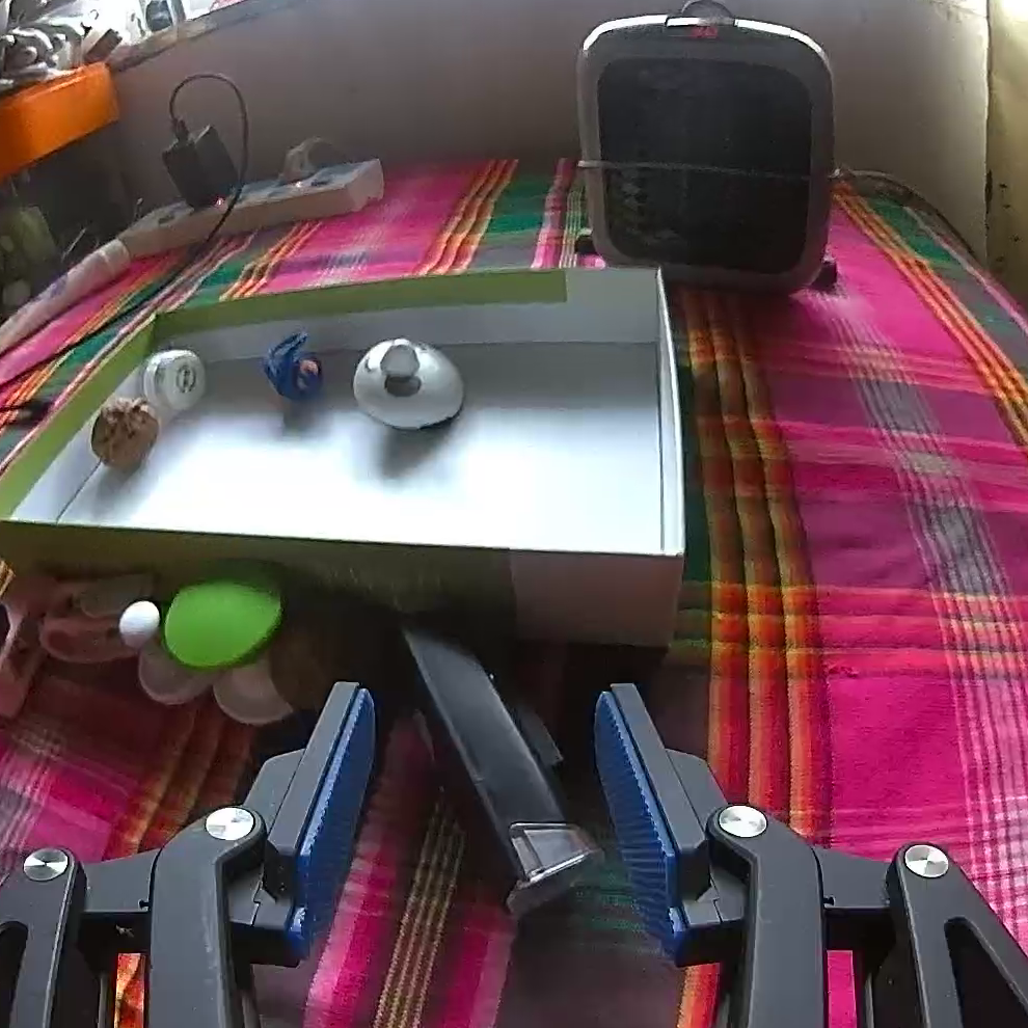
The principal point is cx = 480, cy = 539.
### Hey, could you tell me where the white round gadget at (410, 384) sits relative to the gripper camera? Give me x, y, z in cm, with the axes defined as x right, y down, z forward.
-2.4, -5.5, 22.0

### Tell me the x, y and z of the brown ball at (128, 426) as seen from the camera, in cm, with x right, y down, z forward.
-14.2, -4.7, 23.1

